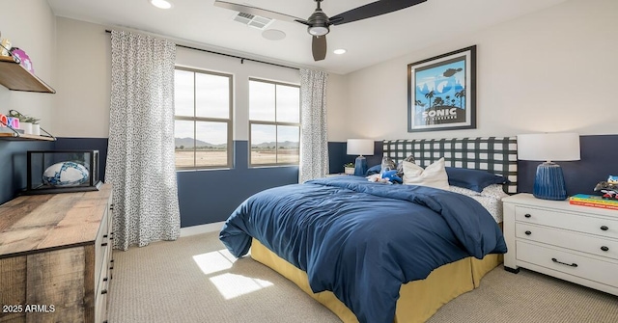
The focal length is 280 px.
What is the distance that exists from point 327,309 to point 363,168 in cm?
274

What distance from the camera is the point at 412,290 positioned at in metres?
1.77

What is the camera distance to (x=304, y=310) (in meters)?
2.00

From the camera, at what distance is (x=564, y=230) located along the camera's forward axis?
2307 millimetres

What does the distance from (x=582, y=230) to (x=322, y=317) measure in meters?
2.18

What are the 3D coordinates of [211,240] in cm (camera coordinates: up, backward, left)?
(-101, -353, 124)

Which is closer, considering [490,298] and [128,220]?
[490,298]

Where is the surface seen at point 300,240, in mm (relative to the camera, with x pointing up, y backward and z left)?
(-564, -1977, 58)

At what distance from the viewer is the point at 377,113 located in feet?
15.4

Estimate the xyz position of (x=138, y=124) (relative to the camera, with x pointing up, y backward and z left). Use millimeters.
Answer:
(435, -3289, 2021)

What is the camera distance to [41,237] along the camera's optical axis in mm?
1069

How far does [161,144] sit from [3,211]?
1.98 meters

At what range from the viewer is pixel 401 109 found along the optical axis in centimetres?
427

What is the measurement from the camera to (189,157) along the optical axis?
12.6 ft

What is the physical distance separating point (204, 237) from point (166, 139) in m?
1.35

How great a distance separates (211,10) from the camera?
2857mm

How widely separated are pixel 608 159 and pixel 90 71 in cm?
526

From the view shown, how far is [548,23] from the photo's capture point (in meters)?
2.80

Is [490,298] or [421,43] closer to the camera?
[490,298]

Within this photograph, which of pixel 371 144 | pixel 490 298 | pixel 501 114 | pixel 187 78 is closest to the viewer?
pixel 490 298

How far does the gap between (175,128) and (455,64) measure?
376cm

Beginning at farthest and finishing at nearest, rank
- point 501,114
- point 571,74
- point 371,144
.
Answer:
point 371,144, point 501,114, point 571,74

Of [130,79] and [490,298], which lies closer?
[490,298]
